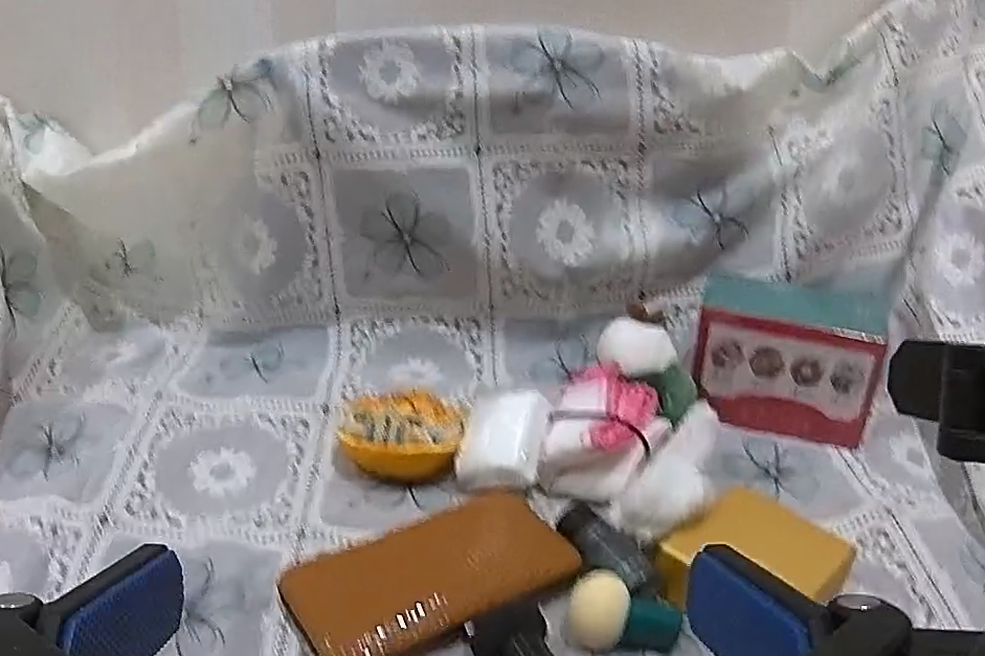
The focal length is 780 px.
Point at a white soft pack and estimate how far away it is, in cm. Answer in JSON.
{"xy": [506, 434], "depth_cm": 47.1}
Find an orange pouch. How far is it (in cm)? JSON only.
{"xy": [401, 429], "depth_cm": 47.1}
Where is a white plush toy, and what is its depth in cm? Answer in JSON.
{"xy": [663, 484], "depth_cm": 41.4}
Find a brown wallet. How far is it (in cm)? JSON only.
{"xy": [432, 589], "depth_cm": 38.4}
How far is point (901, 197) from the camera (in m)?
0.541
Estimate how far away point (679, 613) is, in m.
0.368
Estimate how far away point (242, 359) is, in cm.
60.6
